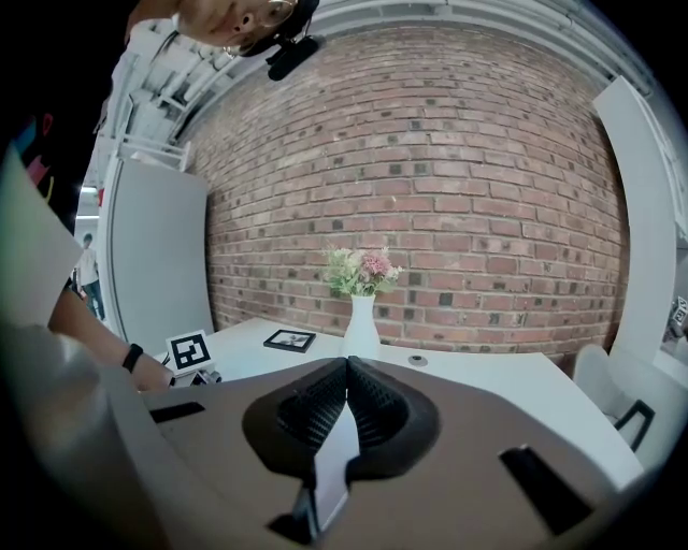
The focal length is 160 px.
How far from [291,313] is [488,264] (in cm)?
76.3

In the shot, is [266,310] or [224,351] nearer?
[224,351]

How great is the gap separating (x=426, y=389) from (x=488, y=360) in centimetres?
59.0

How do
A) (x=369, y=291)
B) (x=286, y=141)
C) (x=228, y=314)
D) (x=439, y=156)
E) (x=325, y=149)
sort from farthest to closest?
(x=228, y=314) > (x=286, y=141) > (x=325, y=149) > (x=439, y=156) > (x=369, y=291)

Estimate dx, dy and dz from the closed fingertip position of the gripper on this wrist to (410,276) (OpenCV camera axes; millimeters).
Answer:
(211, -48, 398)

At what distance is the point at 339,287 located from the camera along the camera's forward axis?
392 millimetres

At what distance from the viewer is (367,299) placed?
38.0 cm

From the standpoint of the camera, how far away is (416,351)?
1.633 ft

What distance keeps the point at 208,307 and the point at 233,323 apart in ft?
0.656

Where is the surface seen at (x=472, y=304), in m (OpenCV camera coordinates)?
(0.406, 0.095, 0.447)

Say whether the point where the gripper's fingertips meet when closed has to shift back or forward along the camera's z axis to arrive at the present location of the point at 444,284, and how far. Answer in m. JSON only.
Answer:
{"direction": "forward", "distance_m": 0.365}

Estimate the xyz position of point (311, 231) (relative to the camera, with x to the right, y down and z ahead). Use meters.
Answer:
(-0.135, -0.167, 0.604)

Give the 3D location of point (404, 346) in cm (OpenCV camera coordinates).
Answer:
(20.5, 25.3, 53.2)

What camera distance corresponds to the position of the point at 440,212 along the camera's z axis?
453 mm

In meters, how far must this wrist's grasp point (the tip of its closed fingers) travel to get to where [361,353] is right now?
0.300

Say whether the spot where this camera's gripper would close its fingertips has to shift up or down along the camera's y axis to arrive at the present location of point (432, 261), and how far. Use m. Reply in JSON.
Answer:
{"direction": "up", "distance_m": 0.095}

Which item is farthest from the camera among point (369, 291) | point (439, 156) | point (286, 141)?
point (286, 141)

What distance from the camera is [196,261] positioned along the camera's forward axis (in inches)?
29.29

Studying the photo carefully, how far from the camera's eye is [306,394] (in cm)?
6.3

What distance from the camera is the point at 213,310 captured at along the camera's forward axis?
942 millimetres

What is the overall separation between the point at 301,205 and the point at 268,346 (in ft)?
1.769

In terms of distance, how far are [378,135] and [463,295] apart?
24.62 inches

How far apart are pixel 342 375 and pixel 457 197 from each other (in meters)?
0.576

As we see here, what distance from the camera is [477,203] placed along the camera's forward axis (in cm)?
40.9

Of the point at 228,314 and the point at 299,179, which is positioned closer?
the point at 299,179

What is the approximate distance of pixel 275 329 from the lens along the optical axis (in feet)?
2.123

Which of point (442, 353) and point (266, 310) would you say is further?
point (266, 310)
